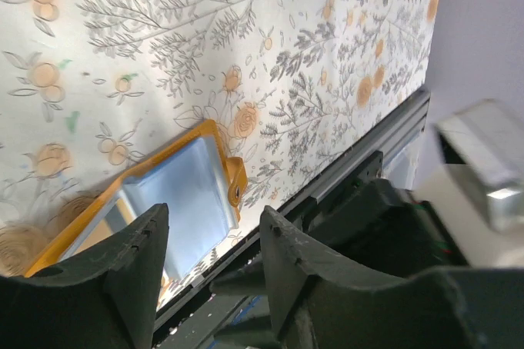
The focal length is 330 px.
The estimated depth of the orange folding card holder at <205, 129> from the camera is 23.7cm.
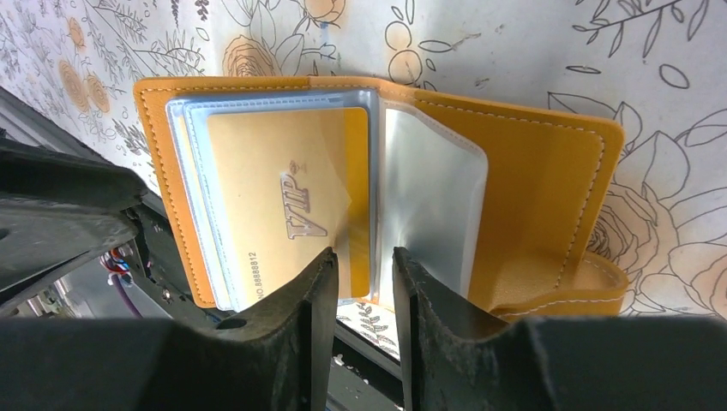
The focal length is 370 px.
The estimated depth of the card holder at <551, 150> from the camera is 10.1cm.
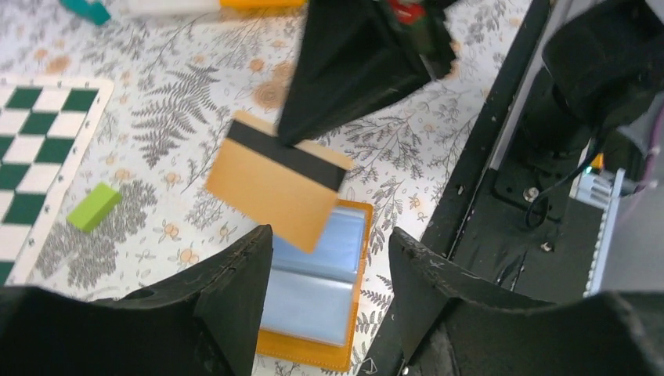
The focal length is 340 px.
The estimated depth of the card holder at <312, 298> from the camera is 28.7cm.
